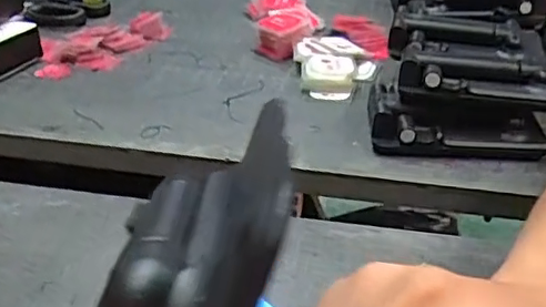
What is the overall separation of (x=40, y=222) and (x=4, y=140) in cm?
10.3

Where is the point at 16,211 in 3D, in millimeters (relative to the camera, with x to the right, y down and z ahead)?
(-140, 31, 349)

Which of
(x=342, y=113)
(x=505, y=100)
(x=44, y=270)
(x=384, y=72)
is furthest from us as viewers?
(x=384, y=72)

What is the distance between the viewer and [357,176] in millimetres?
371

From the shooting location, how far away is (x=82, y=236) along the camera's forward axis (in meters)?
0.325

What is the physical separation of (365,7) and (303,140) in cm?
31.9

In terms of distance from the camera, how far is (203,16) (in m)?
0.619

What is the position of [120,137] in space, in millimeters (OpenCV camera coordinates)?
(-98, -10, 407)

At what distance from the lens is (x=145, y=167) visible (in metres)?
0.402

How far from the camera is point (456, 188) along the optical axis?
0.362 meters

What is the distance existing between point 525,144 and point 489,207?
0.048 meters

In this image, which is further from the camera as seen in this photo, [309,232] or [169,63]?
[169,63]

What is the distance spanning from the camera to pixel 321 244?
1.051 feet

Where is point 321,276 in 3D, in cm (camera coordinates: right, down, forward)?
(2.3, 5.7, 29.8)

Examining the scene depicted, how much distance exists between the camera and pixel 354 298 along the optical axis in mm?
148

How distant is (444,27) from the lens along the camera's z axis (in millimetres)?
454

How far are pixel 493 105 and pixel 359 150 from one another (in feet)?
0.279

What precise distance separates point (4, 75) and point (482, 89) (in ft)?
1.170

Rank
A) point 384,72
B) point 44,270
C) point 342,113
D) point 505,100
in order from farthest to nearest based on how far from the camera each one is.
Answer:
point 384,72, point 342,113, point 505,100, point 44,270

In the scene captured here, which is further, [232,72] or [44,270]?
[232,72]

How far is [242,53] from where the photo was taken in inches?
20.80

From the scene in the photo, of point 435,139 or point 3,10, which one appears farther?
point 3,10

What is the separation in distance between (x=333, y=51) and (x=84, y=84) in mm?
194
